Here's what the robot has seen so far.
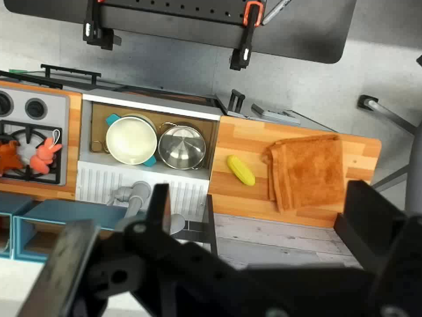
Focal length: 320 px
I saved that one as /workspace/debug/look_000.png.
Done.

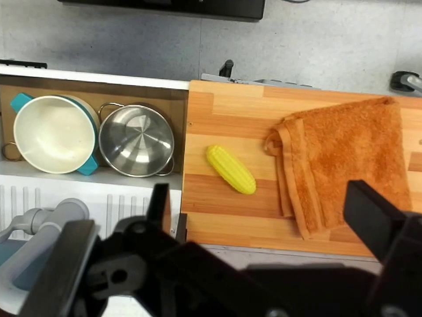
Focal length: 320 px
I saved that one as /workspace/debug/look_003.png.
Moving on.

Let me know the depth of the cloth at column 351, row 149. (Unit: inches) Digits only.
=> 18.2
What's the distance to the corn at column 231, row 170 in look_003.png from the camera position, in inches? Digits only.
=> 17.9
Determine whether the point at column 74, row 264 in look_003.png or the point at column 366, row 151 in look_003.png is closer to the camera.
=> point at column 74, row 264 in look_003.png
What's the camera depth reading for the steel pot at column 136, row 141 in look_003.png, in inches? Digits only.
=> 21.1
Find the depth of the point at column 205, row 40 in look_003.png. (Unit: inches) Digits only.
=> 39.5
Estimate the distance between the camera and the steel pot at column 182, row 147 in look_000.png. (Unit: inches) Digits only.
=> 32.8
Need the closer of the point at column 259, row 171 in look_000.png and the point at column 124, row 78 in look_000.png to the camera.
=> point at column 259, row 171 in look_000.png
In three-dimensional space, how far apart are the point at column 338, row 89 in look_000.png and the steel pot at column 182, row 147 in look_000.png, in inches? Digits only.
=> 32.2
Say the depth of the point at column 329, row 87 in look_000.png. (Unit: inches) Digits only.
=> 52.3
